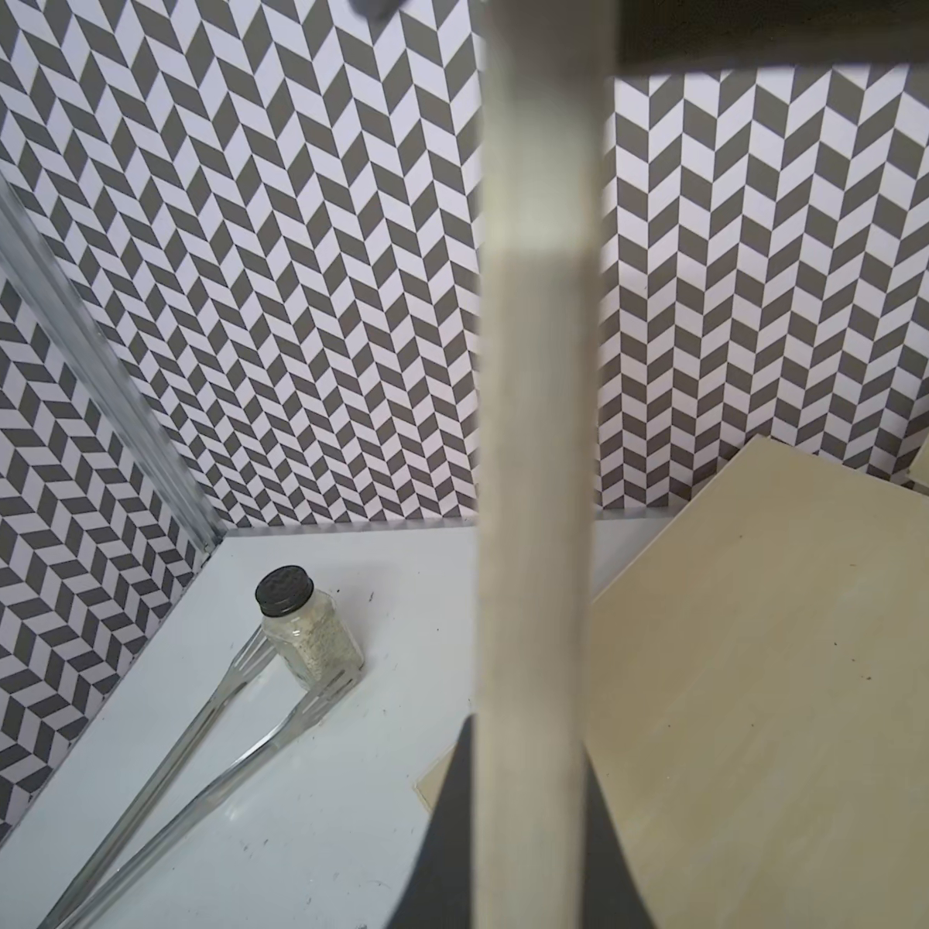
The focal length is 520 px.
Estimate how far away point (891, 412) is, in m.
0.489
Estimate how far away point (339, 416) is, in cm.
58.8
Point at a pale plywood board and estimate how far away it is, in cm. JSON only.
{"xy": [924, 614], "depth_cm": 32.5}
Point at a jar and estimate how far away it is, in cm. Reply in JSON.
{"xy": [305, 630], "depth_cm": 43.6}
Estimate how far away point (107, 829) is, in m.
0.435
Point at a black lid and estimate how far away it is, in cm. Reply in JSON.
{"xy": [284, 588], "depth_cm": 43.5}
